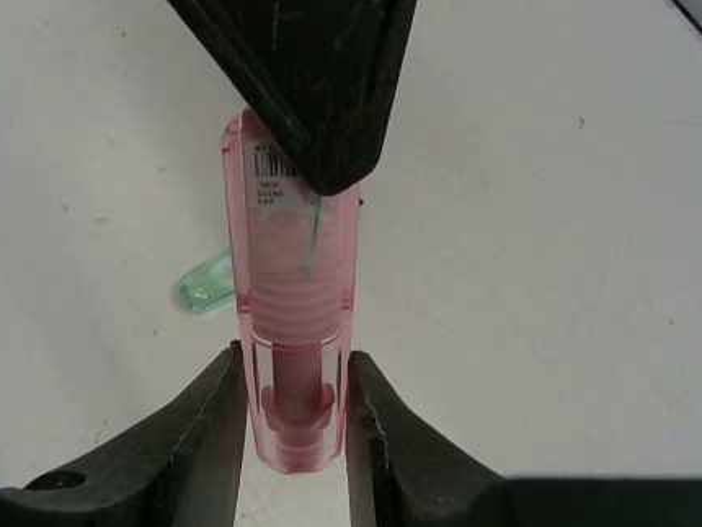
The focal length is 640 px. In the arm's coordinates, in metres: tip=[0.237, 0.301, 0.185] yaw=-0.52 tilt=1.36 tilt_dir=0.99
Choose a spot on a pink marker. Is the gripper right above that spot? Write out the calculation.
Pink marker: at (293, 235)
Spot straight below the gripper: (296, 366)
Offset right in the picture ≈ -0.010 m
Offset up in the picture ≈ 0.013 m
Picture right, in the arm's axes = (cos(yaw), sin(yaw)) = (cos(-0.52), sin(-0.52)) = (0.868, -0.497)
Picture up, in the arm's axes = (-sin(yaw), cos(yaw)) = (0.497, 0.868)
Move = offset right * picture right + offset up * picture up = -0.010 * (0.868, -0.497) + 0.013 * (0.497, 0.868) = (-0.002, 0.016) m
Target = tip + move = (0.237, 0.301) + (-0.002, 0.016) = (0.235, 0.317) m
Distance to move = sqrt((-0.002)^2 + 0.016^2) = 0.016 m
Lined up (within 0.02 m)? 0.016 < 0.02, so yes
